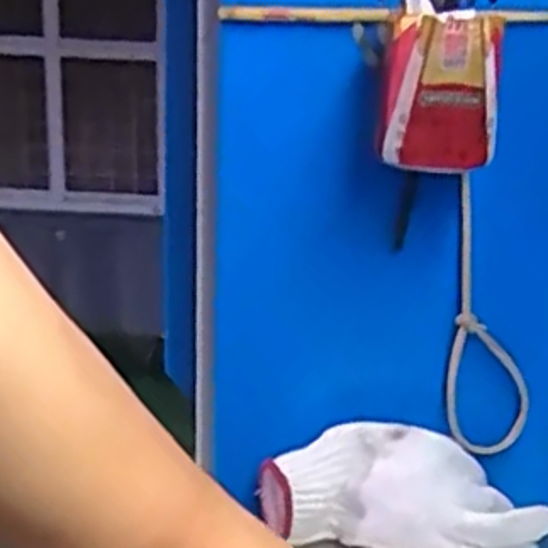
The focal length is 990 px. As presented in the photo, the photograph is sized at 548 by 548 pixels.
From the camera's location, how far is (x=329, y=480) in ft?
2.114

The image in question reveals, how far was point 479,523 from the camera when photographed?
0.607 meters

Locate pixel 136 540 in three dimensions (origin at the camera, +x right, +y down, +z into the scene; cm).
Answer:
(-4.6, 9.0, 33.3)

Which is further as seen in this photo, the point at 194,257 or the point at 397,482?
the point at 194,257

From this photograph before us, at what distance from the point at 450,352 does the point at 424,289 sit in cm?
4.6

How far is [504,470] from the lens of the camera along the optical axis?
722 millimetres

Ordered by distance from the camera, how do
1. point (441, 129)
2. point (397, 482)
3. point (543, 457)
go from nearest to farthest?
point (441, 129) < point (397, 482) < point (543, 457)

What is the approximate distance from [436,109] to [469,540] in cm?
26.5

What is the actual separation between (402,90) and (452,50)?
0.035 metres

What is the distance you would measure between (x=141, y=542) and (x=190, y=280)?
1.328 ft

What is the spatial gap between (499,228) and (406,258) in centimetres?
10.5

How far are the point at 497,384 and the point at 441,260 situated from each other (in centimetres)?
9.6

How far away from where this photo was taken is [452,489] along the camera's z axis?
61.9cm

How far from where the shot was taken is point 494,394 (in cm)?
67.1

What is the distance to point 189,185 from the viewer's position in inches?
28.15

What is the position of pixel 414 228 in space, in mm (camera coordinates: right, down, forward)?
(92, -30, 647)

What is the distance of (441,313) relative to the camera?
655 millimetres

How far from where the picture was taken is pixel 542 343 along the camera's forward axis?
0.719m

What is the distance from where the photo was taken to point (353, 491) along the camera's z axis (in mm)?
643

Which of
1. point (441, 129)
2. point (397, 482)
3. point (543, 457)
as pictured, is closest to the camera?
point (441, 129)

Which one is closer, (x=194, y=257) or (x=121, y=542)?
(x=121, y=542)

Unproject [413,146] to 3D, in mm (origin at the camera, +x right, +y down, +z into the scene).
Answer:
(79, -72, 569)

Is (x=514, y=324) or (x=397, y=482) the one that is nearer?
(x=397, y=482)
